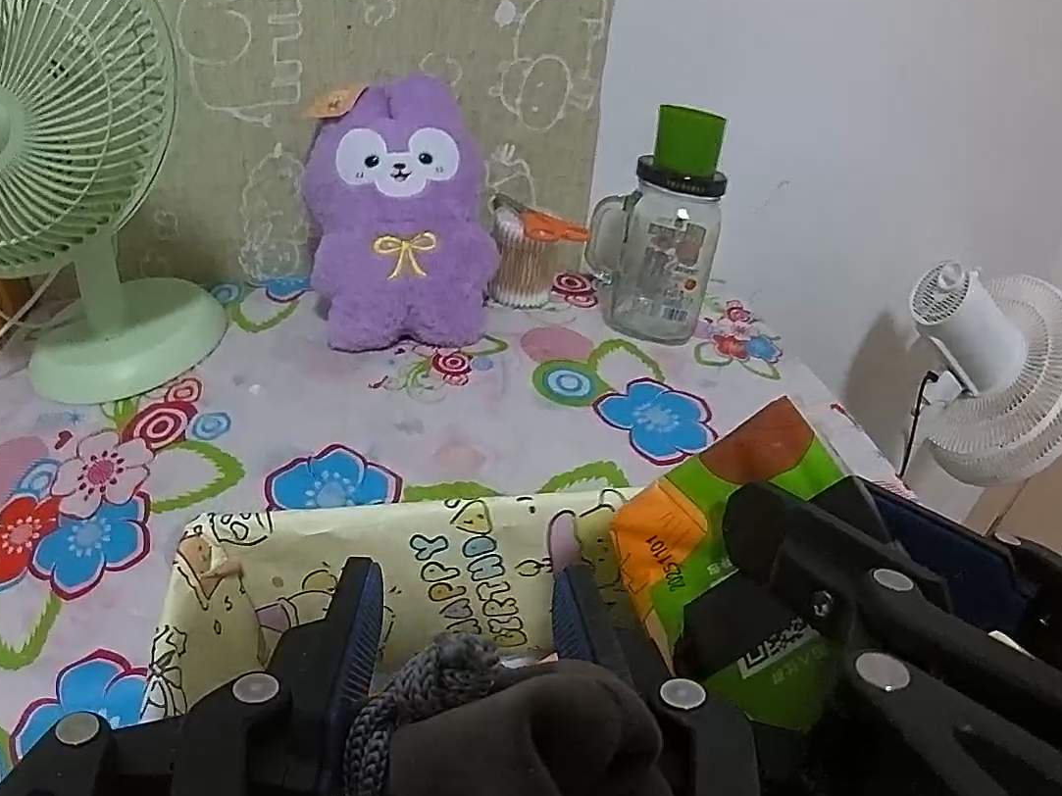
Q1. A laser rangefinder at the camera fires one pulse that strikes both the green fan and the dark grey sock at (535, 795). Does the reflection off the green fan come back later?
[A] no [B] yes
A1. [B] yes

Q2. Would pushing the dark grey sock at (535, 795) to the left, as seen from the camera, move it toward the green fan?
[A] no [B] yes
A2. [B] yes

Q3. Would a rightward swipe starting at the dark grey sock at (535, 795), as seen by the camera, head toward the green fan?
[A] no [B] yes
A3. [A] no

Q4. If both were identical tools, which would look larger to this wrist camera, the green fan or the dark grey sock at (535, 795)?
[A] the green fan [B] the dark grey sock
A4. [B] the dark grey sock

